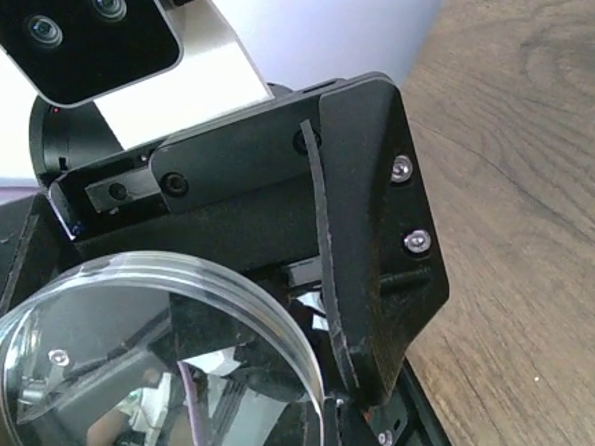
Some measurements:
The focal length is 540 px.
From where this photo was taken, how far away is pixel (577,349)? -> 0.315 meters
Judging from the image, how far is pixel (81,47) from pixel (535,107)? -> 0.378 meters
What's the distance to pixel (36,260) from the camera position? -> 0.135 meters
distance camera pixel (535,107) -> 0.419 meters
